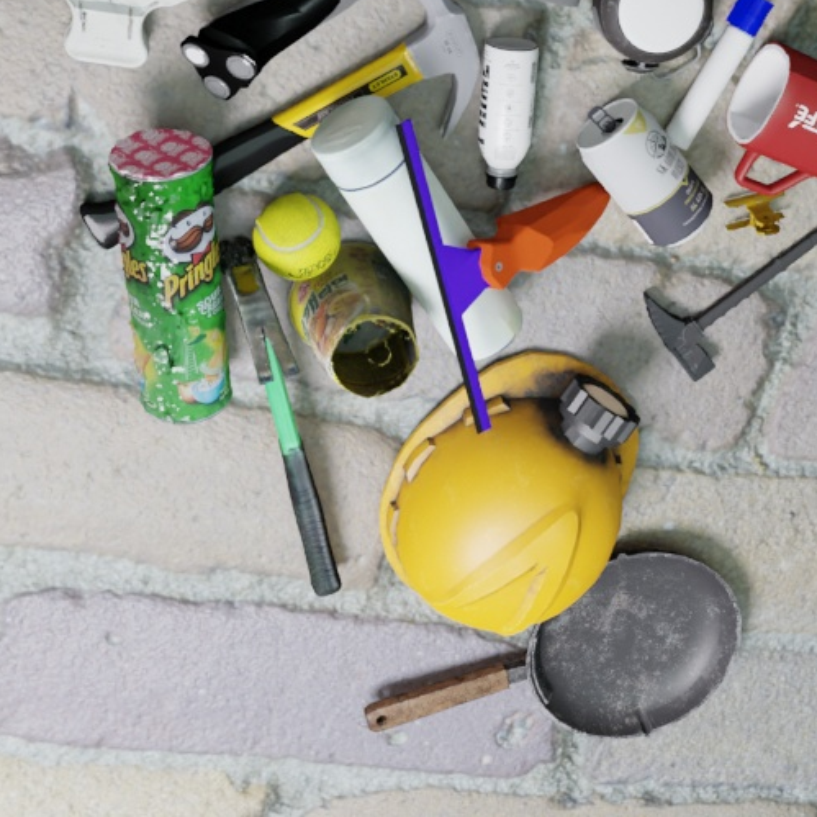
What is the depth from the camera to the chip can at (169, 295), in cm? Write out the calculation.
Opposite edges: (156, 129), (184, 421)
True span across the line of sight ≈ 21.7 cm
Span in the image = √((184 - 156)² + (421 - 129)²) = 293 px
Focal length ≈ 1500 px
Distance from the camera = focal length × true span / span in the image = 1500 × 21.7 / 293 = 111.1 cm
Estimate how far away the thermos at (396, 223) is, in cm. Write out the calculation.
Opposite edges: (334, 108), (496, 356)
True span across the line of sight ≈ 22.5 cm
Span in the image = √((496 - 334)² + (356 - 108)²) = 296 px
Distance from the camera = focal length × true span / span in the image = 1500 × 22.5 / 296 = 114.0 cm
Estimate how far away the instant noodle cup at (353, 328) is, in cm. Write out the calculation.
Opposite edges: (299, 281), (389, 392)
True span across the line of sight ≈ 11.0 cm
Span in the image = √((389 - 299)² + (392 - 281)²) = 143 px
Distance from the camera = focal length × true span / span in the image = 1500 × 11.0 / 143 = 115.4 cm
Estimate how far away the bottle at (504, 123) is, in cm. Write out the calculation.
Opposite edges: (512, 37), (499, 190)
True span across the line of sight ≈ 11.8 cm
Span in the image = √((512 - 499)² + (190 - 37)²) = 154 px
Distance from the camera = focal length × true span / span in the image = 1500 × 11.8 / 154 = 114.9 cm
